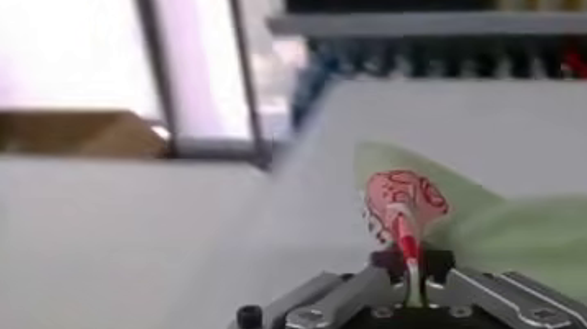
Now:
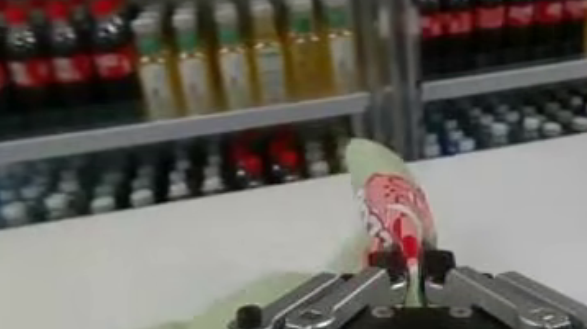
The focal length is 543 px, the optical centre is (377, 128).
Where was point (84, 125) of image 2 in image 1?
[437, 7]
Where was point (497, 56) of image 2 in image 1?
out of view
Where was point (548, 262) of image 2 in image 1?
out of view
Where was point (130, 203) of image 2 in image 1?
hidden
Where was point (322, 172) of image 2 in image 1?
out of view
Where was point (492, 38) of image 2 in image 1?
out of view
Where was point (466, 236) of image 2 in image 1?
out of view
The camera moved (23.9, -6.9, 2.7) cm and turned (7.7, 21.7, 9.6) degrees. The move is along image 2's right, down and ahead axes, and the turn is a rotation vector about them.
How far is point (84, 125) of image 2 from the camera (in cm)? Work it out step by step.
Same point in image 1: (437, 7)
Lens distortion: small
Without the rotation = (437, 7) rotated by (-7.7, -21.7, -9.6) degrees = (214, 89)
Shift in x = 214 - 84 = 130 px
Pixels from centre = 214 - 377 = -163 px
Depth = (focal length * move right - pixels from centre * move ahead) / shift = (543 * 23.9 - (-163) * 2.7) / 130 = (12977.7 - (-440.1)) / 130 = 13417.8 / 130 = 103.2 cm
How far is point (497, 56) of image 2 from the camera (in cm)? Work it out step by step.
Same point in image 1: out of view, so can't triangulate
Depth by eye ≈ 119.9 cm
